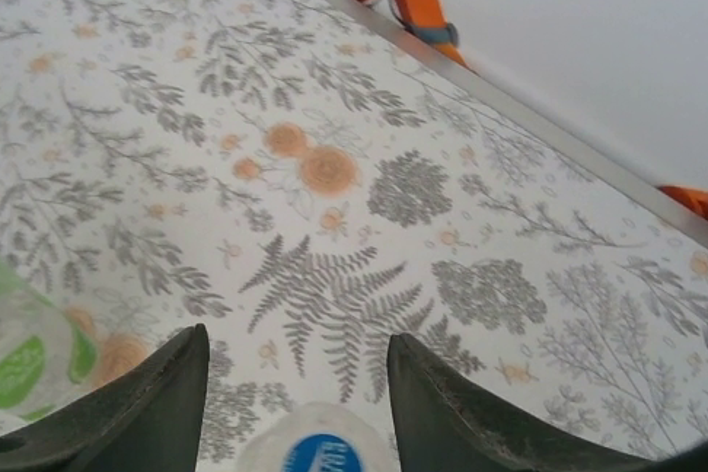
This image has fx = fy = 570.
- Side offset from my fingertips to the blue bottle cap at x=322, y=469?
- 0.3 inches to the right
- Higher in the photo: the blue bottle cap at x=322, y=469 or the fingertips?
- the fingertips
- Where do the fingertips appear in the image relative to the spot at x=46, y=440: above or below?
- above
